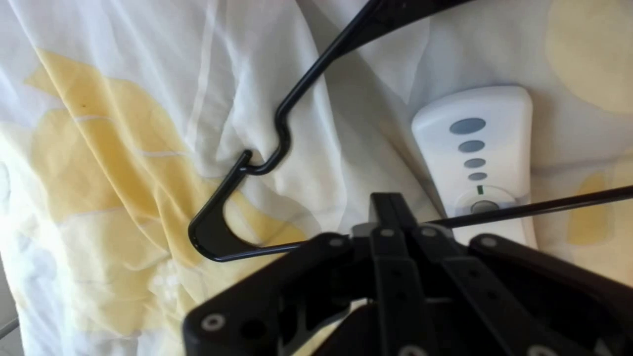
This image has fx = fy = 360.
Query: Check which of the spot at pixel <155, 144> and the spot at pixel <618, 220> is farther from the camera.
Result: spot at pixel <155, 144>
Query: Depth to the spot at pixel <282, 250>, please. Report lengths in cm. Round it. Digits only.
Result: 26
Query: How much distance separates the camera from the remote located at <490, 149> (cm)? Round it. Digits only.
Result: 19
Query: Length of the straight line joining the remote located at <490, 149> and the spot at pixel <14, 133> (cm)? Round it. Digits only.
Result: 37
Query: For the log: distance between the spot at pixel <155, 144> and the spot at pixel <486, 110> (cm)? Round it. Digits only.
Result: 21
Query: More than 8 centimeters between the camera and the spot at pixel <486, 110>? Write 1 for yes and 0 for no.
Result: 1
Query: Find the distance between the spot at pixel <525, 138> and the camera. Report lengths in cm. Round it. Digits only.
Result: 19
